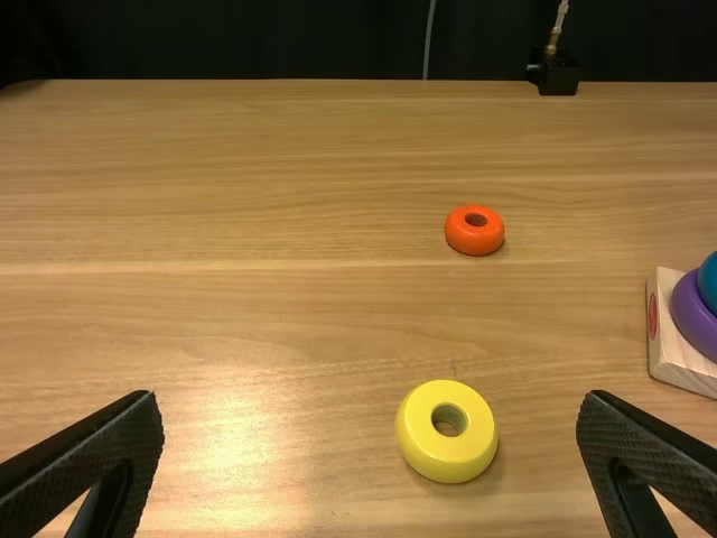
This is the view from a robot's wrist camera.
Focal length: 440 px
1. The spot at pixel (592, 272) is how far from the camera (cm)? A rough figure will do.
31 cm
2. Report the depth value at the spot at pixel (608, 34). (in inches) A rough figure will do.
22 in
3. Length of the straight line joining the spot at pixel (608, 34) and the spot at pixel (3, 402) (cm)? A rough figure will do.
72 cm
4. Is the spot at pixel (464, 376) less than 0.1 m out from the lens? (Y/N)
N
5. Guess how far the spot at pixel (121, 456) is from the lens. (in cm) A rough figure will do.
7 cm
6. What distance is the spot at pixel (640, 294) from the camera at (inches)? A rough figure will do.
12 in
